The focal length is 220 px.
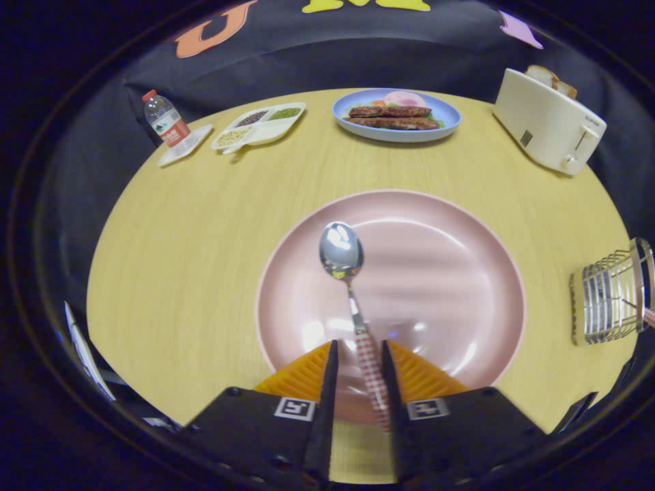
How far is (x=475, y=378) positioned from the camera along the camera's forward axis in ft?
0.325

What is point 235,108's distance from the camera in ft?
1.518

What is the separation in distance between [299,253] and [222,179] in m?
0.191

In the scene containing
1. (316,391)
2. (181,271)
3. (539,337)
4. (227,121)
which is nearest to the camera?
(316,391)

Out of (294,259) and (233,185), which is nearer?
(294,259)

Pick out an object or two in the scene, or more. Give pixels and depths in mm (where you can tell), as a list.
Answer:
- toaster (548, 123)
- wire cutlery holder (613, 296)
- round wooden table (183, 259): 207 mm
- blue plate (400, 136): 226 mm
- water bottle (164, 123)
- small white tray (185, 145)

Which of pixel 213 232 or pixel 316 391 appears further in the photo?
pixel 213 232

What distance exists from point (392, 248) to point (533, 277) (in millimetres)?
145

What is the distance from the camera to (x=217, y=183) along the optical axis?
26.3cm

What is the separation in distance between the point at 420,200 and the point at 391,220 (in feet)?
0.108

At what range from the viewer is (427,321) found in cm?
13.7

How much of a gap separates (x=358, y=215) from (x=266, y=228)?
89mm

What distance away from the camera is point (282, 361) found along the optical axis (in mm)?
128

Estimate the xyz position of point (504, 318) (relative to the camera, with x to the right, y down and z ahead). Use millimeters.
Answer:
(130, 64, 117)

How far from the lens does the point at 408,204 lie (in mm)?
177

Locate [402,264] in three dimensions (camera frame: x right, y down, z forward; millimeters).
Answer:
(57, 17, 162)

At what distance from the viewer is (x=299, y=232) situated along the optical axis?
172 mm

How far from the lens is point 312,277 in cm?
16.7
